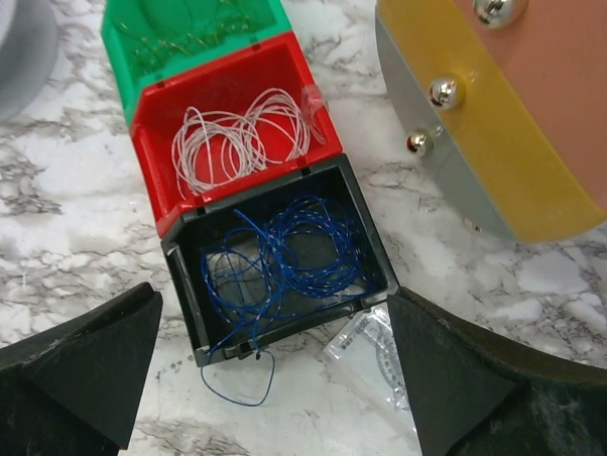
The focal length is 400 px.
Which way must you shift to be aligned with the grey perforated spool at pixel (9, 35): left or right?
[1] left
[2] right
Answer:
1
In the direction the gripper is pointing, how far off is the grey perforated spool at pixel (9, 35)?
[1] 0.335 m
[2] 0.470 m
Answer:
1
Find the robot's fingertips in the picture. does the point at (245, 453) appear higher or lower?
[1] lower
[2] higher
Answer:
1
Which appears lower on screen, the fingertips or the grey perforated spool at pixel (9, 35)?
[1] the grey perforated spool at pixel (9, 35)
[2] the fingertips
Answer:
2
